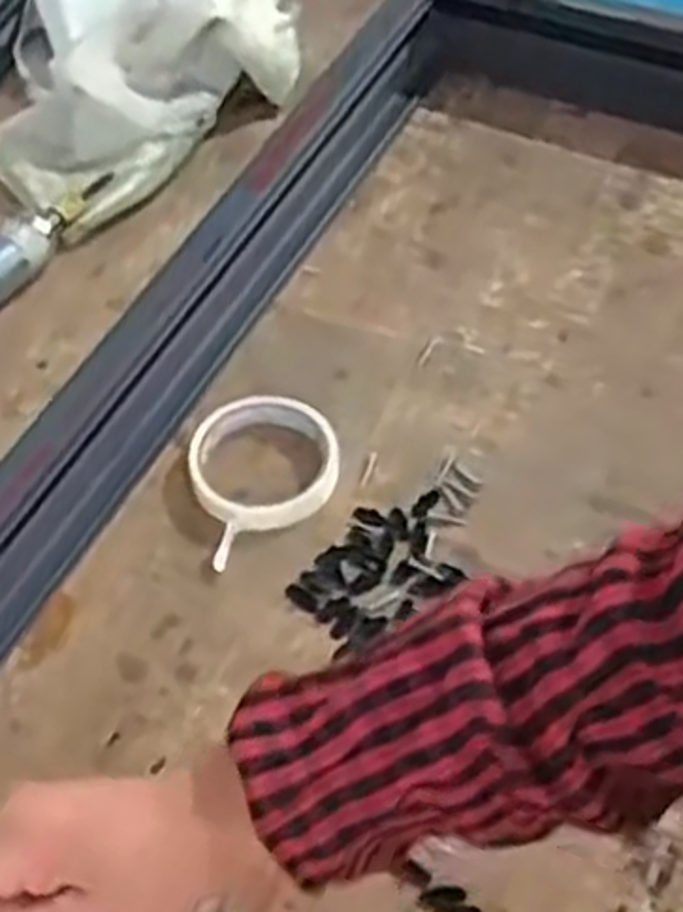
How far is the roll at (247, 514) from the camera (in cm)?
73.3
